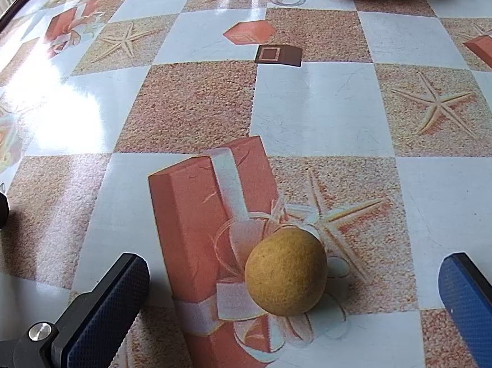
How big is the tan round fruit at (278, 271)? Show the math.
Actual size ≈ 2.4 cm
Endpoints: (245, 271), (326, 271)
Apparent size = 326 - 245 = 81 px
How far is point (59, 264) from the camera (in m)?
0.111
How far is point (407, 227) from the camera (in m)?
0.124
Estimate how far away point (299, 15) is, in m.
0.220
